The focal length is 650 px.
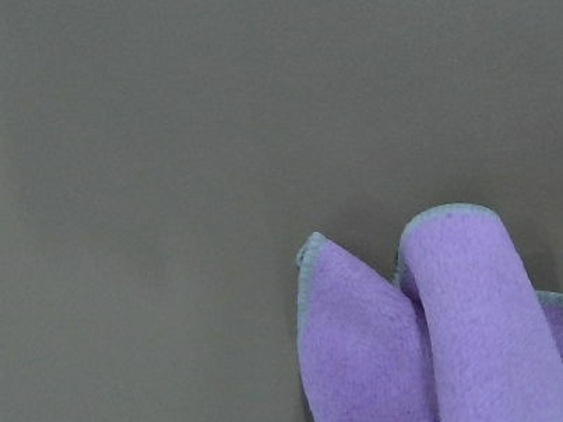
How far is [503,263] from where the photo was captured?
20.1 centimetres

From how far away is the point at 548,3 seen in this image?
0.23 meters

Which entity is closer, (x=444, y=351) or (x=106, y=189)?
(x=444, y=351)

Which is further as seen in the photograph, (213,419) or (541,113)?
(213,419)

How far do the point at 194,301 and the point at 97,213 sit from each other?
0.05 m

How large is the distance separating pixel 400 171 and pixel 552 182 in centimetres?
5.9

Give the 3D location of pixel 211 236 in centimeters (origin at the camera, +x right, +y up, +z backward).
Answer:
(-2.8, -1.0, -26.7)

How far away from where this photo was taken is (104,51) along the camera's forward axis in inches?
10.47

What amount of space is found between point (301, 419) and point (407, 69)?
14.8 cm

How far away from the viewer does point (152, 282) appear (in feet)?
0.90

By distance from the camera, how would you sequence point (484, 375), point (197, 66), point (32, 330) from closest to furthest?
point (484, 375) → point (197, 66) → point (32, 330)

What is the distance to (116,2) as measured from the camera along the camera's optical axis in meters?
0.26

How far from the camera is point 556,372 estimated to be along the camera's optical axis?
0.628 ft

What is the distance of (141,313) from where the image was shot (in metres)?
0.28

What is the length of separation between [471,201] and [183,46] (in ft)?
0.43

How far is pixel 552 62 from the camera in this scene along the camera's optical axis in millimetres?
237

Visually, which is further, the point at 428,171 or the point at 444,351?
the point at 428,171

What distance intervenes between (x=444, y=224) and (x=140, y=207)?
0.417 ft

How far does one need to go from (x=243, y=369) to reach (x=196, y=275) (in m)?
0.04

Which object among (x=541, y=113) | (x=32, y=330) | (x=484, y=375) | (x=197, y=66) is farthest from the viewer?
(x=32, y=330)

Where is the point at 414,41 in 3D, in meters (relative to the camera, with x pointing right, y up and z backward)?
(0.052, 0.066, -0.245)

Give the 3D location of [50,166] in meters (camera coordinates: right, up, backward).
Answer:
(-0.095, 0.018, -0.275)

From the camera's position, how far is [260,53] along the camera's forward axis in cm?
25.6
